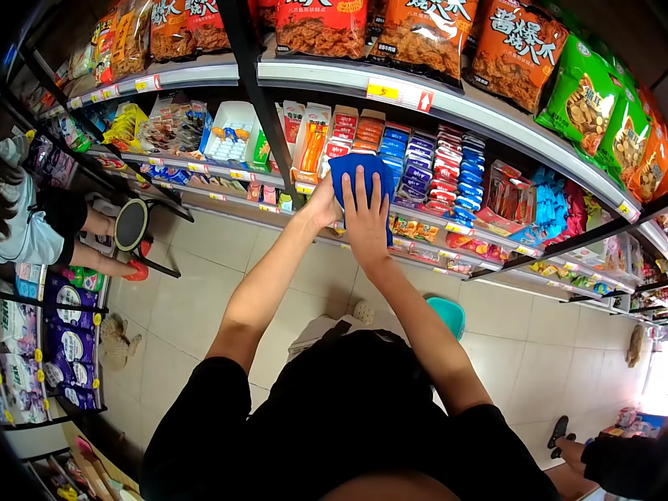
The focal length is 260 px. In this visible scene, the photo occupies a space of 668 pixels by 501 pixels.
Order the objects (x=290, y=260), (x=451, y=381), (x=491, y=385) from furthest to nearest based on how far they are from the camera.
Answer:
(x=491, y=385)
(x=290, y=260)
(x=451, y=381)

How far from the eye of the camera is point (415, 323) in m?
0.34

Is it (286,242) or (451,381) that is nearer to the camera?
(451,381)

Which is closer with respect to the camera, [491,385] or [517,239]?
[517,239]

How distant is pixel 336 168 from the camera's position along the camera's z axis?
0.43 metres

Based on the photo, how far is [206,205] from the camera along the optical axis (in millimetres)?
1459

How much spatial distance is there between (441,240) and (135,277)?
1846 millimetres

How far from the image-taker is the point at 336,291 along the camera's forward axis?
1.37 meters

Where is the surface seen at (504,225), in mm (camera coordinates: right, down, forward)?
(469, -67, 590)

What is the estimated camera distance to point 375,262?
1.304 feet

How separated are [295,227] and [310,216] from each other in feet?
0.11

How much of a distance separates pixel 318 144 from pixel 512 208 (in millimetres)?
567

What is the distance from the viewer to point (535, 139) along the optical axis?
28.6cm

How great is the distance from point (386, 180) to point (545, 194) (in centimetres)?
52.1

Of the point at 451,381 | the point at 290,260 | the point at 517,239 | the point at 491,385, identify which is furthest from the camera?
the point at 491,385

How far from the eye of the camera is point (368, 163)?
440 mm

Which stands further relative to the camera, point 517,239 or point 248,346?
point 517,239

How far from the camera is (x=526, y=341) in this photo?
1.29 m

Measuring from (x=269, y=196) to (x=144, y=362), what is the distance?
1.52 m

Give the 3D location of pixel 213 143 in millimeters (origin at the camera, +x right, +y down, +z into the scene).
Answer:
(-407, -351, 730)

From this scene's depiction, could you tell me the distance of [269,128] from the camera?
1.579 feet

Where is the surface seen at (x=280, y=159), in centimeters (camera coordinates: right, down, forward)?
(-13.4, -22.5, 59.9)

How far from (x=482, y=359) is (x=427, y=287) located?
562 millimetres
